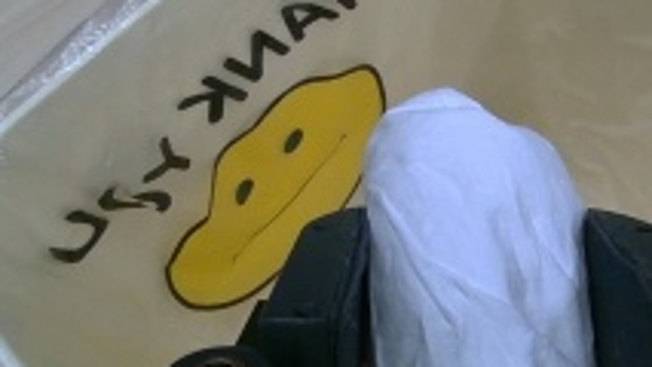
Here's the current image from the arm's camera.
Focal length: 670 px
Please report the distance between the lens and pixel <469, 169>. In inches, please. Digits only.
3.9
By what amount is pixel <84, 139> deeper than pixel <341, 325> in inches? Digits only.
2.6
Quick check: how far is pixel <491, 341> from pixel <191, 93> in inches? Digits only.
3.9
